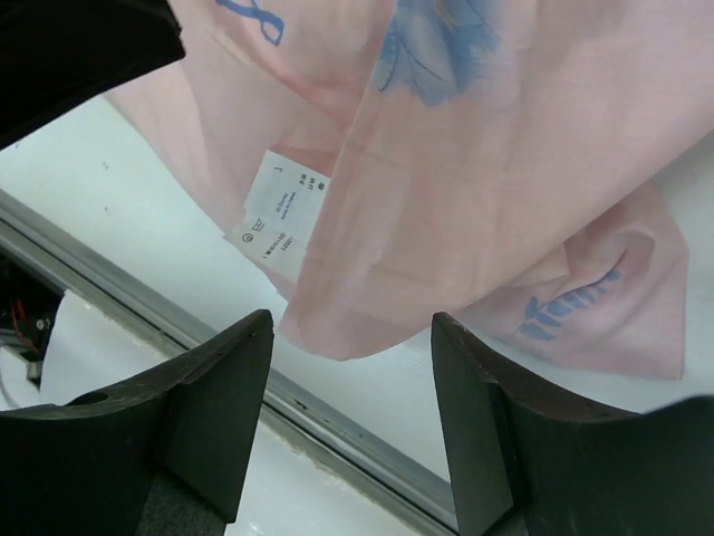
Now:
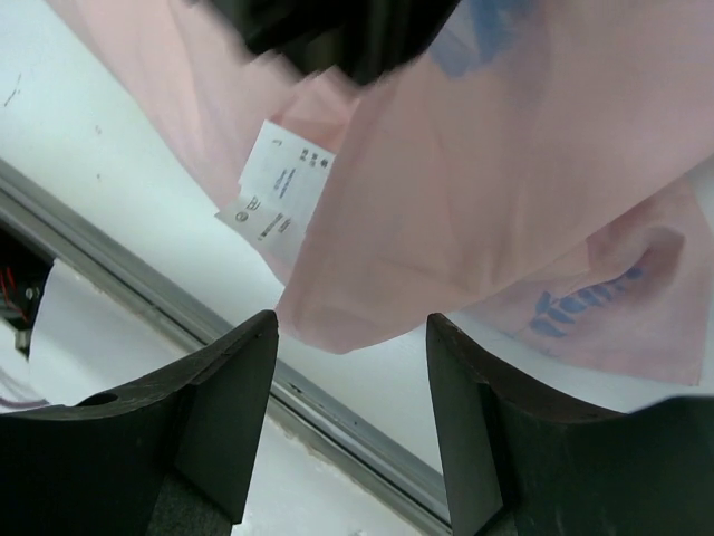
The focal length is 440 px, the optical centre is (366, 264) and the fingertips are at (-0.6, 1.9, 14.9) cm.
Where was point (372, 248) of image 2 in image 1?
[368, 262]
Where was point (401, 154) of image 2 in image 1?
[389, 175]
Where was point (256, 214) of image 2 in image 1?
[260, 235]
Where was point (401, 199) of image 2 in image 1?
[391, 215]
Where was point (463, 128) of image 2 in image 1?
[444, 150]
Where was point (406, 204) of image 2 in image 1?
[397, 220]
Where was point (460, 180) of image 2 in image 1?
[444, 196]
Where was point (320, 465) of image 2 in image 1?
[328, 478]
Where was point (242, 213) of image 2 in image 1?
[248, 234]
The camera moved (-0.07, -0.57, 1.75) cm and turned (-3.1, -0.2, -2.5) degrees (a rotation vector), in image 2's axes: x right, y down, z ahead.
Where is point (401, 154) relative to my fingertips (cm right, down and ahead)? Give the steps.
Same point in image 1: (389, 175)
Lens distortion: small
Corrected for the turn = (389, 175) rotated by (3.1, 0.2, 2.5) degrees = (395, 151)
Shift in x = 395 - 401 = -6 px, too small to triangulate
Depth by eye ~ 17.5 cm
Right of the camera = (x - centre x) * depth / focal length = (401 - 366) * 17.5 / 440 = 1.4 cm
Down from the camera = (y - centre y) * depth / focal length = (154 - 264) * 17.5 / 440 = -4.4 cm
Offset = (right, down, depth) - fingertips = (1.4, -4.4, 17.5) - (-0.6, 1.9, 14.9) = (2.0, -6.3, 2.6) cm
Between the fingers? no
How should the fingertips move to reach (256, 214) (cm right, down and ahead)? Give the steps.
Same point in image 1: (260, 235)
Lens distortion: small
Corrected for the turn = (260, 235) rotated by (3.1, 0.2, 2.5) degrees = (263, 206)
Shift in y = 206 - 214 = -8 px, too small to triangulate
Depth by eye ~ 18.8 cm
Right of the camera = (x - centre x) * depth / focal length = (256 - 366) * 18.8 / 440 = -4.7 cm
Down from the camera = (y - centre y) * depth / focal length = (214 - 264) * 18.8 / 440 = -2.1 cm
Offset = (right, down, depth) - fingertips = (-4.7, -2.1, 18.8) - (-0.6, 1.9, 14.9) = (-4.1, -4.0, 3.9) cm
Between the fingers? no
